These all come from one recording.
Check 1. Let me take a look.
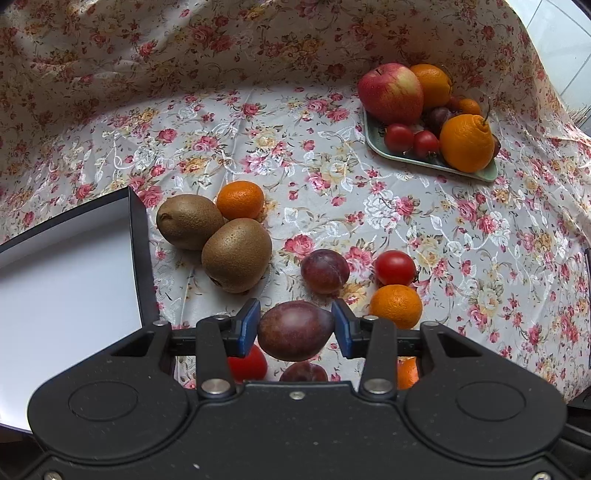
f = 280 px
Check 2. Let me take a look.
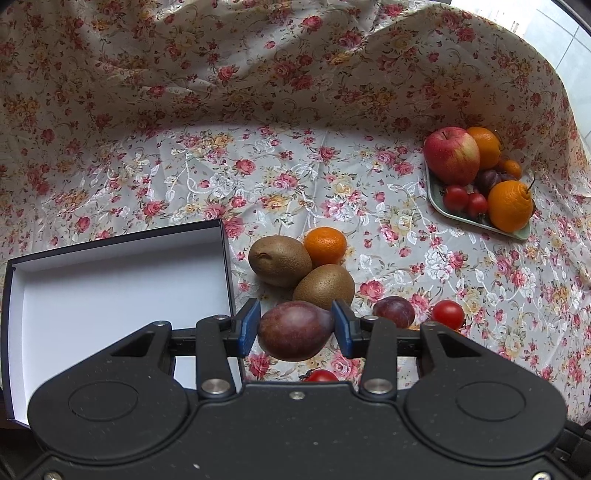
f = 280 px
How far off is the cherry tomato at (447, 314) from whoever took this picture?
22.8 centimeters
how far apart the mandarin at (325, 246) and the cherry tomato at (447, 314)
13.5 centimeters
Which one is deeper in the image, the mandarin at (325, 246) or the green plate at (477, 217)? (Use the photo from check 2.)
the green plate
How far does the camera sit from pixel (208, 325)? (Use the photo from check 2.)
9.3 centimeters
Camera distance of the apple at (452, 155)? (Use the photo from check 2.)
27.2 centimeters
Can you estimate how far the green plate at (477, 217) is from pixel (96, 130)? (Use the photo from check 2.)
56.0 centimeters
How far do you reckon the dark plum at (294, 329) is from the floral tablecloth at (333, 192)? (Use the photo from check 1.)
16.4 centimeters
